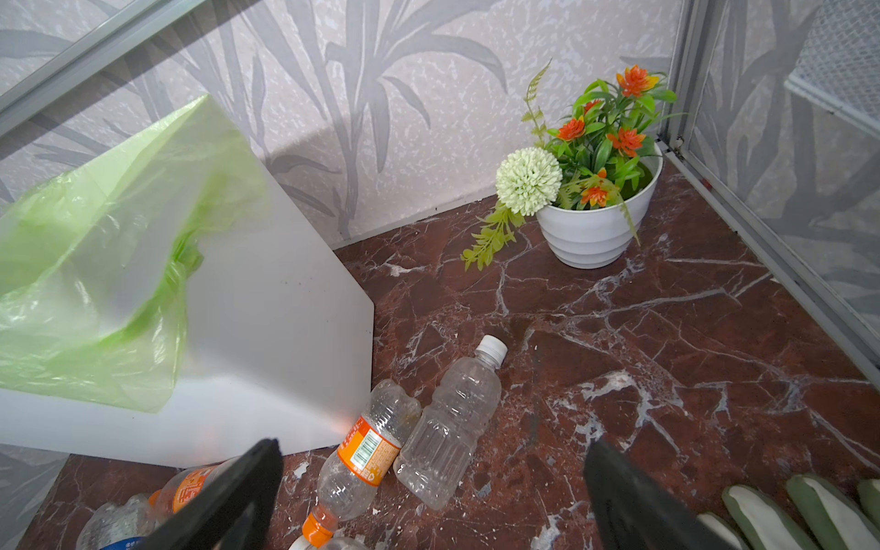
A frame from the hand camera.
Operator: If I poke the potted plant on its right side, will it slide toward the centre of the photo?
Robot: yes
Operator: Once the photo is flipped top to bottom, which side of the frame holds the potted plant, left or right?
Robot: right
Operator: Which direction of camera yaw, left or right, would bring the white flower pot at (588, 237) closer to the middle of the image?
Robot: right
Operator: Would the centre of the photo get closer to the white flower pot at (588, 237) if the white flower pot at (588, 237) were nudged slightly rightward?
Robot: no
